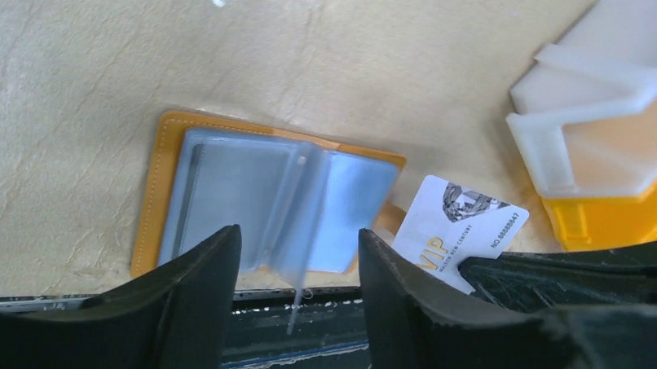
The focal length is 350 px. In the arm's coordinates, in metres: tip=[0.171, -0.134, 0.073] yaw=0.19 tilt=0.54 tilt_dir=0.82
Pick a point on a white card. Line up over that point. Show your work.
White card: at (461, 226)
Spot straight below the gripper: (257, 173)
Gap right in the picture: about 0.092 m
Gap up in the picture: about -0.021 m
Picture right, in the arm's axes = (cos(yaw), sin(yaw)) = (cos(0.19), sin(0.19)) = (0.982, 0.189)
Picture up, in the arm's axes = (-sin(yaw), cos(yaw)) = (-0.189, 0.982)
Move = gap right * picture right + gap up * picture up = 0.092 * (0.982, 0.189) + (-0.021) * (-0.189, 0.982) = (0.094, -0.003) m
New position = tip + move = (0.171, -0.134) + (0.094, -0.003) = (0.265, -0.137) m
Distance to move = sqrt(0.094^2 + (-0.003)^2) = 0.094 m
Lined up already (within 0.02 m)? 0.094 >= 0.02, so no
